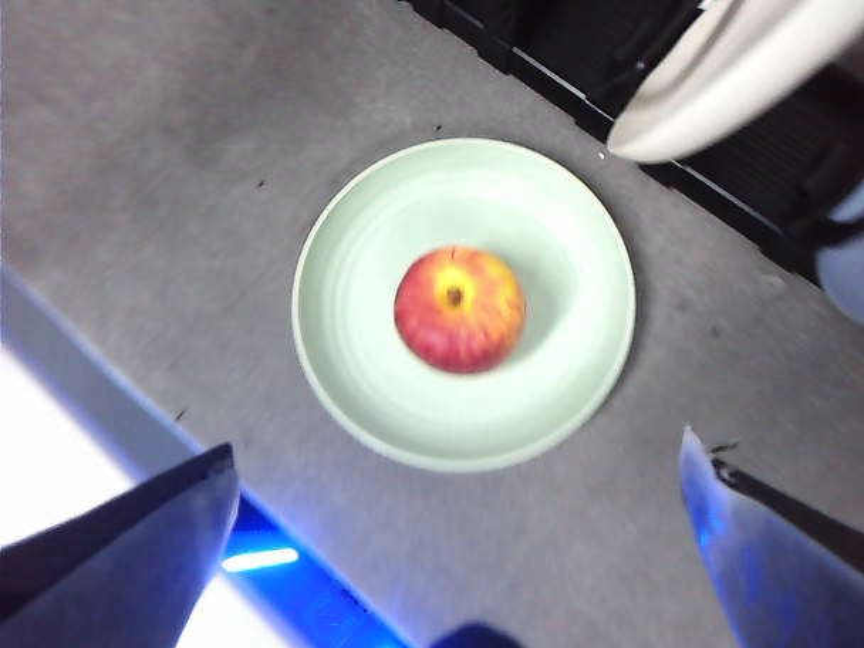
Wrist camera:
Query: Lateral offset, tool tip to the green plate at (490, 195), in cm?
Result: Right 1.6 centimeters.
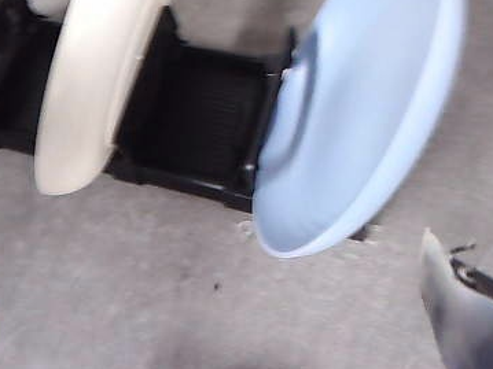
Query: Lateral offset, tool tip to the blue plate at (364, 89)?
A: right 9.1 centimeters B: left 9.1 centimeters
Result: A
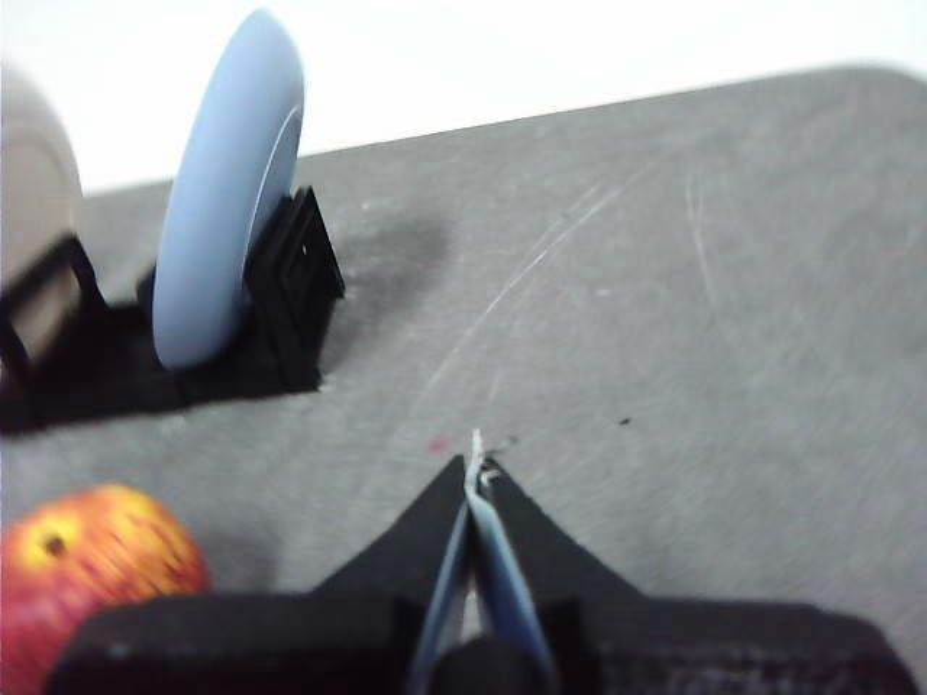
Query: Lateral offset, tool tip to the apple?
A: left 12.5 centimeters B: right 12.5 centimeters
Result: A
